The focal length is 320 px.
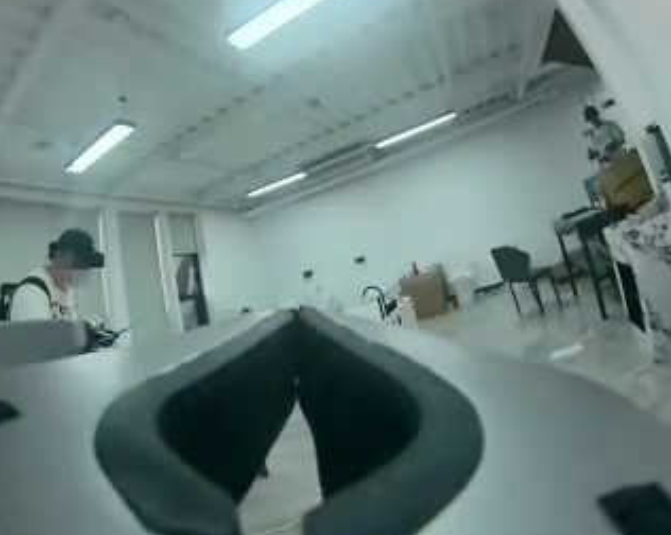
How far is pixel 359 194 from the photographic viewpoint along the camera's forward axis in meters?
5.124

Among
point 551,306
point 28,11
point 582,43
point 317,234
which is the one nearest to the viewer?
point 28,11

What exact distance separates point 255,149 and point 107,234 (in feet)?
7.834

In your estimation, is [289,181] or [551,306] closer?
[551,306]

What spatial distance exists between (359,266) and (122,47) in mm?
4422

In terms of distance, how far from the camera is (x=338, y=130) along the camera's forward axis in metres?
3.931

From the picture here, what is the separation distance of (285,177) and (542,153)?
3759mm

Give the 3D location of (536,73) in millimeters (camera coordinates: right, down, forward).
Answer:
(2591, -2169, 3165)

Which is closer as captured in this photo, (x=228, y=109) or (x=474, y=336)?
(x=228, y=109)

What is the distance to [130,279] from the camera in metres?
4.146

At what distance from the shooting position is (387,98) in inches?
135.38

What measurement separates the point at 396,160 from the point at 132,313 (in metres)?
4.423

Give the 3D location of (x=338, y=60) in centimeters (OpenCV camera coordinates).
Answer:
(6.1, -163.4, 220.0)

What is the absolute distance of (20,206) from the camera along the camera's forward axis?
8.849 feet

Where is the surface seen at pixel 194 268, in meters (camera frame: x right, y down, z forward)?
(-2.362, 0.110, 5.236)

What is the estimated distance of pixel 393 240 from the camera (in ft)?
16.463

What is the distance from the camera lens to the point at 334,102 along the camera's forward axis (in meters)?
3.214

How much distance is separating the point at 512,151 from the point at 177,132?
4447 mm

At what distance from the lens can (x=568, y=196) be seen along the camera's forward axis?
3958 mm

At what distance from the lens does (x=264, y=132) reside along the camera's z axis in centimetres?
350.3

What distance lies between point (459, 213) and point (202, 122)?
3.711 meters

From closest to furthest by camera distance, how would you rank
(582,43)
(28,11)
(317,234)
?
1. (28,11)
2. (582,43)
3. (317,234)

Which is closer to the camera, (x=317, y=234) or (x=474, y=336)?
(x=474, y=336)
